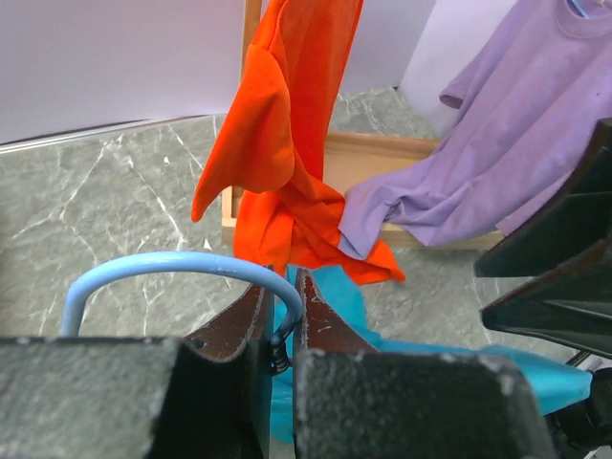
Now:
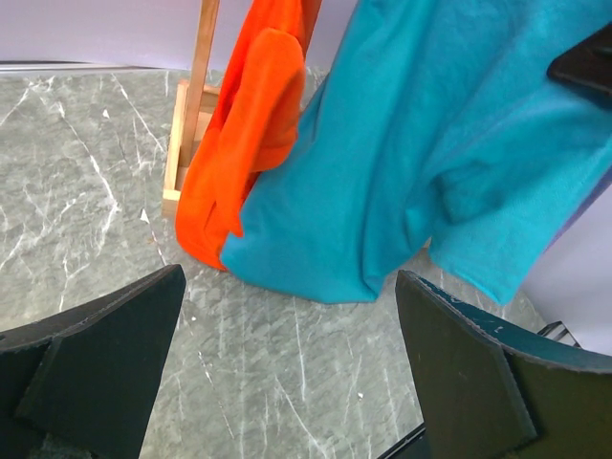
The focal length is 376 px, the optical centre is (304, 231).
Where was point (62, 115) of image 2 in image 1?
[131, 166]
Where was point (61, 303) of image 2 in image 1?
[145, 326]
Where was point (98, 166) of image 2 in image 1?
[164, 205]
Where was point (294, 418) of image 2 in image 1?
hidden
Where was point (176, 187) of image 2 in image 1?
[232, 215]
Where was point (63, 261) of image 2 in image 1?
[143, 289]
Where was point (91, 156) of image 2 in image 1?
[157, 197]
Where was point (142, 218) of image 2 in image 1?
[205, 246]
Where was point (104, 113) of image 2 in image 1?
[165, 159]
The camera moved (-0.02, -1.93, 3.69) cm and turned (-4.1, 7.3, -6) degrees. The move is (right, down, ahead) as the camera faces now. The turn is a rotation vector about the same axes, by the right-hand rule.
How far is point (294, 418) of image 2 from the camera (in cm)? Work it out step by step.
In image 1: hidden, so can't triangulate
Depth ≈ 46.0 cm
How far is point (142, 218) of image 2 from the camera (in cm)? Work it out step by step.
In image 1: (205, 246)
Lens distortion: small
With the camera's turn undone = (205, 246) rotated by (4.1, -7.3, 6) degrees = (152, 206)
Disparity in y = 206 - 218 = -12 px
Pixels from centre = 206 - 231 = -25 px
Depth = (focal length · move down - pixels from centre · move ahead) / disparity = (376 · (-1.93) - (-25) · 3.69) / (-12) = (-725.68 - (-92.25)) / (-12) = -633.43 / (-12) = 52.8 cm
